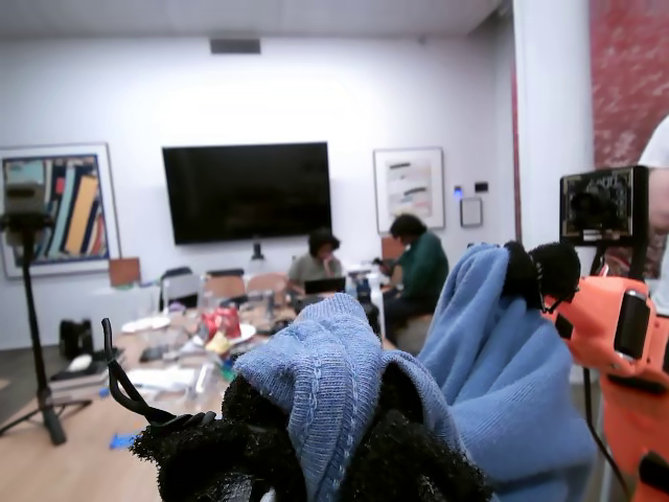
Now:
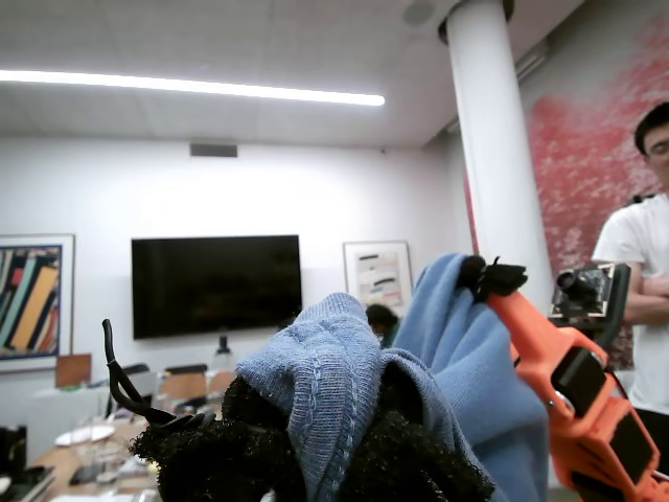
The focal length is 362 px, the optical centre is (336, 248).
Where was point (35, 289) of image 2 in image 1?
[78, 197]
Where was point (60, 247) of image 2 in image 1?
[95, 156]
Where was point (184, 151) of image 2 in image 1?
[205, 48]
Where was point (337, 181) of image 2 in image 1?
[367, 81]
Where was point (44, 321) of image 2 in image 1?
[92, 228]
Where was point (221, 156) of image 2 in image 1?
[243, 52]
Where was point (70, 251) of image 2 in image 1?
[105, 160]
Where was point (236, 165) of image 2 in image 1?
[260, 62]
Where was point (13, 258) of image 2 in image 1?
[53, 168]
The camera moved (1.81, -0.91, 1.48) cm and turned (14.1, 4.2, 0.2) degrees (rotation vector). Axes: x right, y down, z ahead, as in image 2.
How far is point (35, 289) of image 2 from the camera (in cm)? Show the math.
Same point in image 1: (78, 197)
Lens distortion: small
Without the rotation = (78, 197) rotated by (-14.1, -4.2, -0.2) degrees = (37, 287)
Shift in x = 37 - 35 = 2 px, too small to triangulate
Depth: about 345.9 cm
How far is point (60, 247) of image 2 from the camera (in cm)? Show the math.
Same point in image 1: (95, 156)
Lens distortion: small
Without the rotation = (95, 156) rotated by (-14.1, -4.2, -0.2) degrees = (63, 246)
Shift in x = 63 - 60 = 3 px, too small to triangulate
Depth: about 355.7 cm
